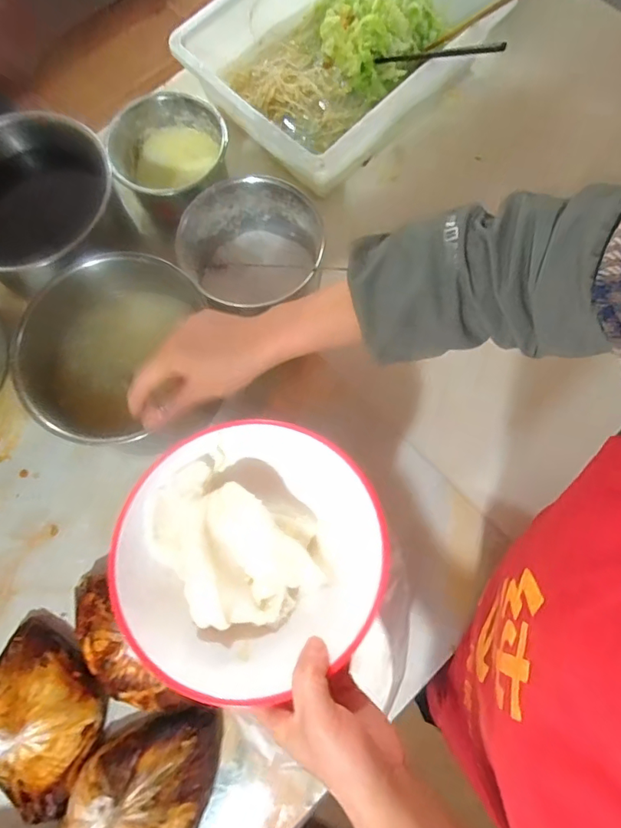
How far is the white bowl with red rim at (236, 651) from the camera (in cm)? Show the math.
Endpoints: (248, 419), (248, 707)
True span ~ 22.1 cm
Span in pixels = 707 - 419 = 288 px
Focal length ~ 510 px
Depth = focal length * true span / span in pixels = 510 * 22.1 / 288 = 39.1 cm
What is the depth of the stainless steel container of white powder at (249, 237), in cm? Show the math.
Endpoints: (174, 245), (324, 245)
True span ~ 17.9 cm
Span in pixels = 324 - 174 = 150 px
Depth = focal length * true span / span in pixels = 510 * 17.9 / 150 = 60.9 cm
